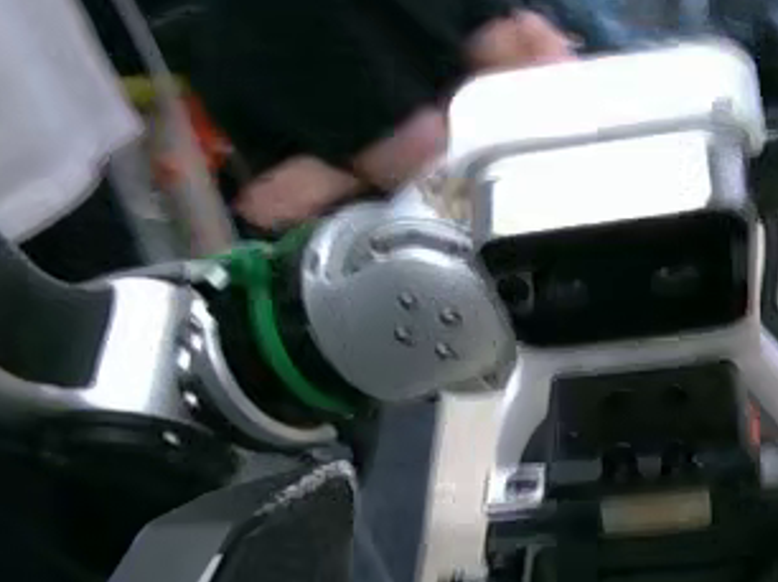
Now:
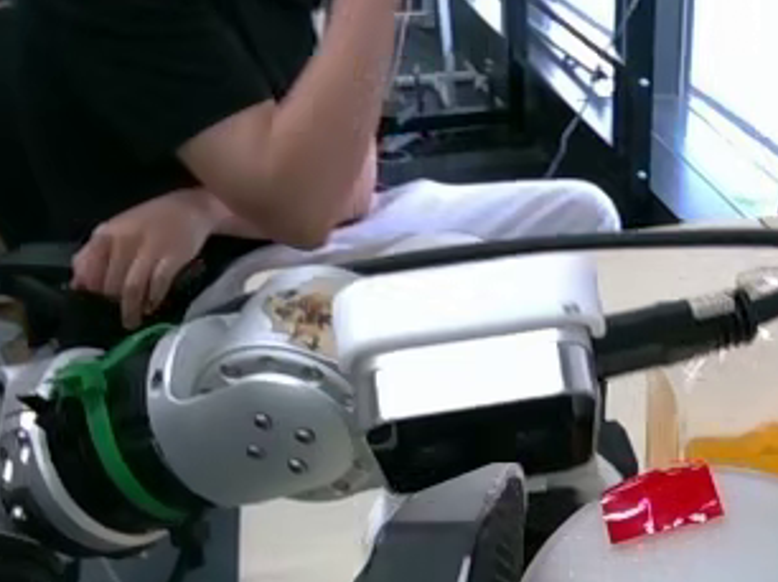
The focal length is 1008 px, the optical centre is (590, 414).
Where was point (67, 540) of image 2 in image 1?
[237, 430]
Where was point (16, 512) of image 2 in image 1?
[189, 399]
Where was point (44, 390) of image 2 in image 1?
[215, 278]
